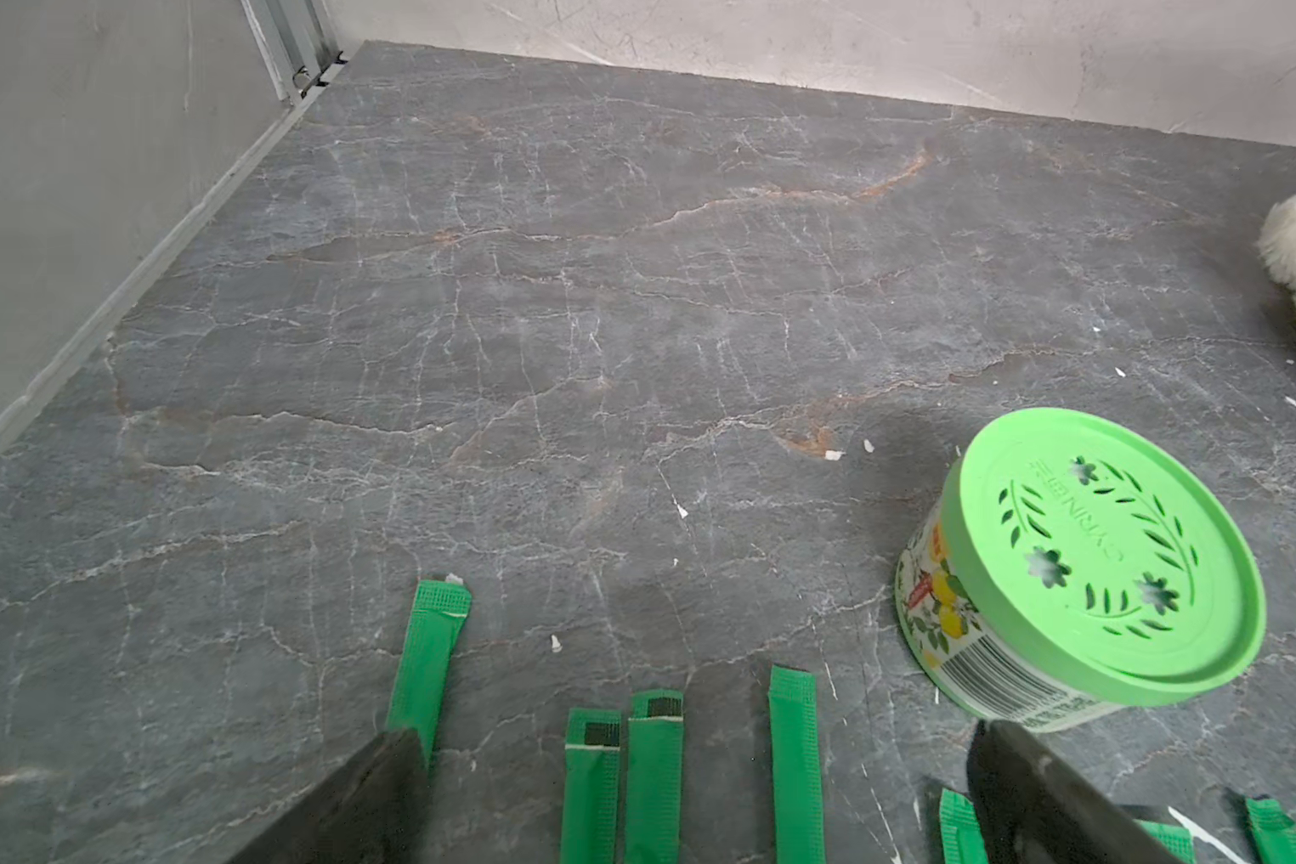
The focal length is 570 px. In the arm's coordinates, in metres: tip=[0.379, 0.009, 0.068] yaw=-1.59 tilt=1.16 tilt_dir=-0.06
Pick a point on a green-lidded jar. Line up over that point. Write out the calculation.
Green-lidded jar: at (1076, 587)
Going straight down, the gripper lands at: (682, 818)
Gap right in the picture ≈ 0.082 m
Gap up in the picture ≈ 0.035 m
Picture right, in the arm's axes = (cos(yaw), sin(yaw)) = (cos(-1.59), sin(-1.59)) = (-0.019, -1.000)
Picture up, in the arm's axes = (-sin(yaw), cos(yaw)) = (1.000, -0.019)
Move = gap right · picture right + gap up · picture up = 0.082 · (-0.019, -1.000) + 0.035 · (1.000, -0.019) = (0.033, -0.083) m
Goal = tip + move = (0.379, 0.009) + (0.033, -0.083) = (0.412, -0.074) m
Distance to move = √(0.033² + (-0.083)²) = 0.089 m
Lined up before moving (within 0.02 m)? 0.089 ≥ 0.02, so no
